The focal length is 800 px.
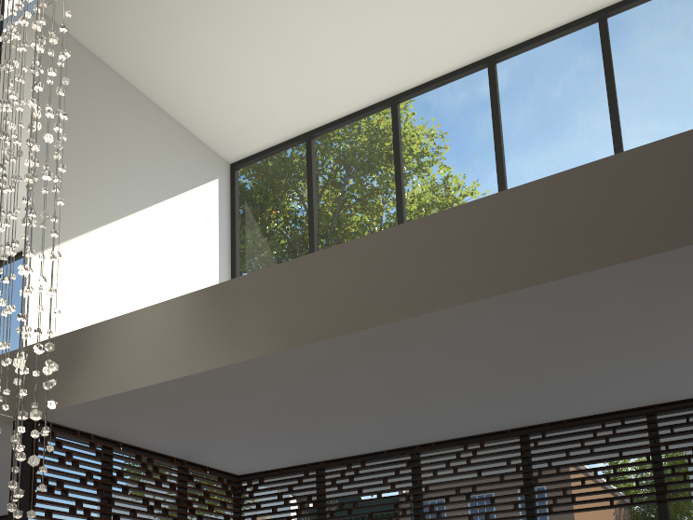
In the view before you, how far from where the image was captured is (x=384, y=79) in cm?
741

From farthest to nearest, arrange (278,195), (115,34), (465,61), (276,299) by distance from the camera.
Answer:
(278,195), (465,61), (115,34), (276,299)

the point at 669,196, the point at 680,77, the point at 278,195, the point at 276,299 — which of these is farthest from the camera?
the point at 278,195

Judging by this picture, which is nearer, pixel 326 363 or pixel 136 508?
pixel 326 363

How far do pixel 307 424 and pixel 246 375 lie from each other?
109 centimetres

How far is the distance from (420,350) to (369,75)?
3624 mm

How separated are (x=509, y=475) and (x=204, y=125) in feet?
13.9

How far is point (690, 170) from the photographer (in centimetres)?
354

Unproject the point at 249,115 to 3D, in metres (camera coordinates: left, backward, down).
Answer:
(0.87, -7.71, -1.24)

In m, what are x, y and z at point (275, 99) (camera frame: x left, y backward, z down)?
(0.62, -7.55, -1.34)

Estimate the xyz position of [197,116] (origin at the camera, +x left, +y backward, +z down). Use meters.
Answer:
(1.33, -7.69, -1.23)

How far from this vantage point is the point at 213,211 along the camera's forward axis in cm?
784

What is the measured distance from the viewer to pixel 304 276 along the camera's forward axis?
14.2ft

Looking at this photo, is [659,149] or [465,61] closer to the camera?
[659,149]

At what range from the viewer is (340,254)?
4.27 m

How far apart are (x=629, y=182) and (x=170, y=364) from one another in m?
2.54

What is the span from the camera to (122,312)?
6.29m

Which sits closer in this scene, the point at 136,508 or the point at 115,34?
the point at 136,508

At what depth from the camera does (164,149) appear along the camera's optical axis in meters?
7.42

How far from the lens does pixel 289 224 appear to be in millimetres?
7691

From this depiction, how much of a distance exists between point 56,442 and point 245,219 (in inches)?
132

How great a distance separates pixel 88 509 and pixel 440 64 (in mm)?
4568

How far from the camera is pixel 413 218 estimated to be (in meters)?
7.02
